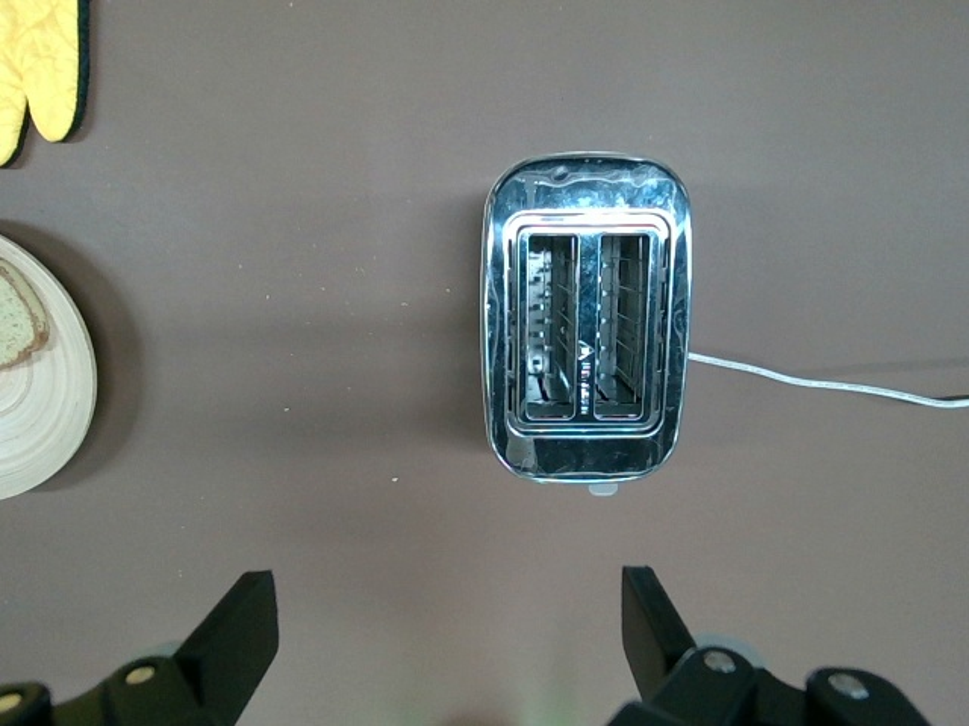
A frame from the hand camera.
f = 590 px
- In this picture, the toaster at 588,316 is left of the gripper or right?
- Should be right.
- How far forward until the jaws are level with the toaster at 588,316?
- Approximately 0.280 m.
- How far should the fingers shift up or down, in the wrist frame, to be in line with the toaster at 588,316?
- Around 0.064 m up, I think.
